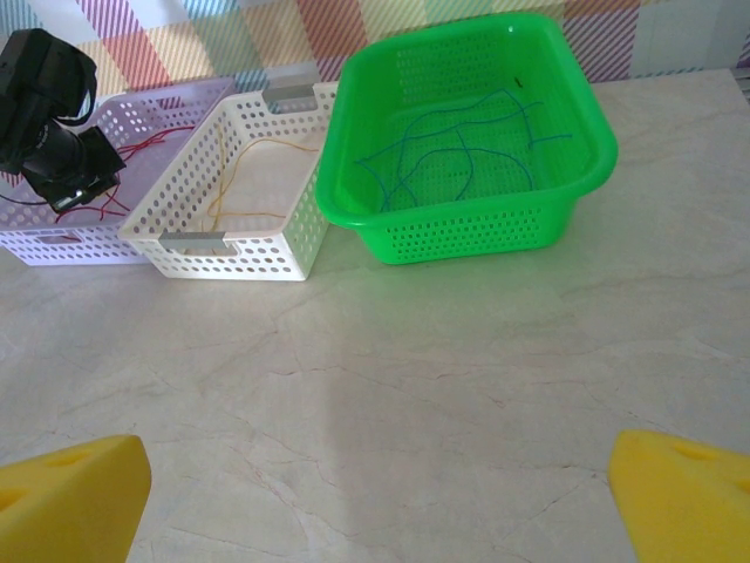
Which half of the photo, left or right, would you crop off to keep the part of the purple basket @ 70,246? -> right
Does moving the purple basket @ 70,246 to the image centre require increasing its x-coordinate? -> yes
